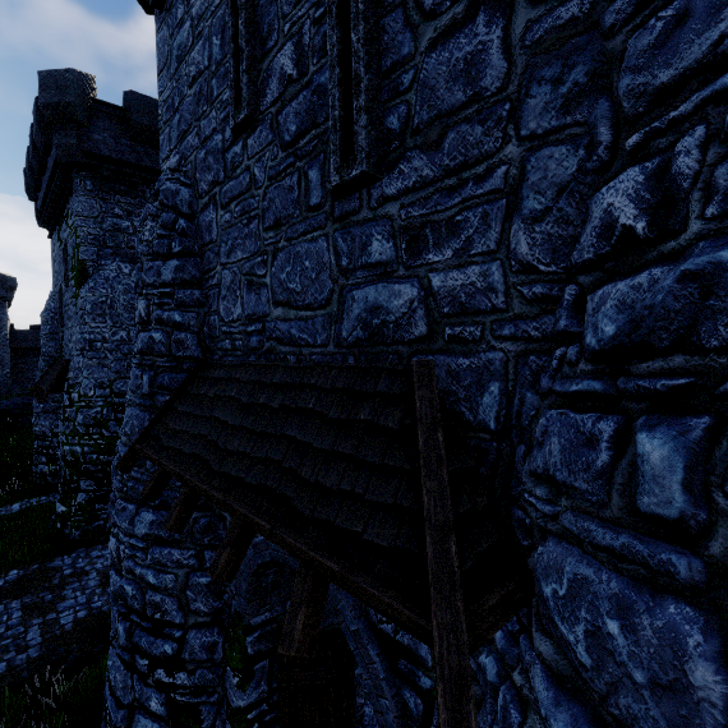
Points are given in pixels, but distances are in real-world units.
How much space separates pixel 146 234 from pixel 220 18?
3486 millimetres

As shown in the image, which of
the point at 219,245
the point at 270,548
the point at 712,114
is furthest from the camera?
the point at 219,245

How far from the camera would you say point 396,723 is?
142 inches

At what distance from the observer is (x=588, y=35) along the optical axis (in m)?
2.29

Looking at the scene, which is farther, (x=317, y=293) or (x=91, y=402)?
(x=91, y=402)

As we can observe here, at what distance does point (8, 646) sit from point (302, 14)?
1367 centimetres

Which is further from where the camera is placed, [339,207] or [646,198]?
[339,207]

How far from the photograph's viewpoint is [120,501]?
706 centimetres

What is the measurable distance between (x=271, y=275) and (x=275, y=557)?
346 cm

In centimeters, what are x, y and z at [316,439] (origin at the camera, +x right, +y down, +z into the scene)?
(-40, 64, 344)

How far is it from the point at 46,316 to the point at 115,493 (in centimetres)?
2006

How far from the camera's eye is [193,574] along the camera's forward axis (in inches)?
255

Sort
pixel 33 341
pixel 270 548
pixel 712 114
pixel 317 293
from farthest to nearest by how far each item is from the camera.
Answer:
pixel 33 341
pixel 270 548
pixel 317 293
pixel 712 114

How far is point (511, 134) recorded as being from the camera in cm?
265

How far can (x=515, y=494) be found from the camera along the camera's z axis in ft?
8.78

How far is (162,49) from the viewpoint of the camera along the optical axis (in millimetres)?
7591

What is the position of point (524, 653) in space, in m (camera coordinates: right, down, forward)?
(0.93, 1.67, 2.40)

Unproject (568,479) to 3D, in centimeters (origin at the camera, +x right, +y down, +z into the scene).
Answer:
(104, 59, 209)

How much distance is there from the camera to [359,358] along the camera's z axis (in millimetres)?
3859

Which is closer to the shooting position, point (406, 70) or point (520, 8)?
point (520, 8)

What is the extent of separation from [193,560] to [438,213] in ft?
20.8

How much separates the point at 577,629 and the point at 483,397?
55.2 inches

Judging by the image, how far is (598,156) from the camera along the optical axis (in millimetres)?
2251
